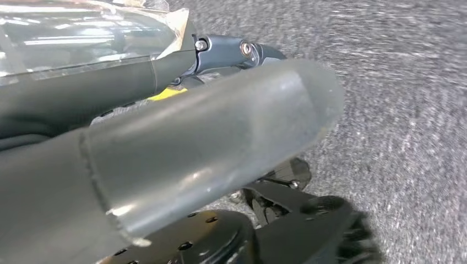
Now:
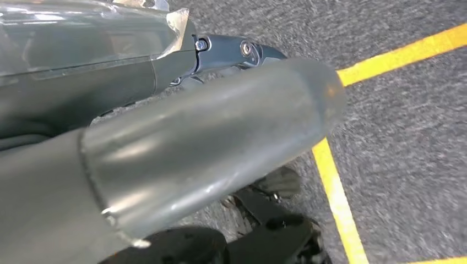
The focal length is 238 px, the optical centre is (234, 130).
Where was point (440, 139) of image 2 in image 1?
out of view
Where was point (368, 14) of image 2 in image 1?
out of view
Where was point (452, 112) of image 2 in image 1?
out of view
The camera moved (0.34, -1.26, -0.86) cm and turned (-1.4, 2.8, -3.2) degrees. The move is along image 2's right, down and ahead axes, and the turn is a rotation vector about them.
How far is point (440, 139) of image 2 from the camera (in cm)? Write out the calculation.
Same point in image 1: out of view, so can't triangulate
Estimated depth ~ 21.5 cm
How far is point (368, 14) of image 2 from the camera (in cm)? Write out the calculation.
Same point in image 1: out of view, so can't triangulate
Estimated depth ~ 23.1 cm
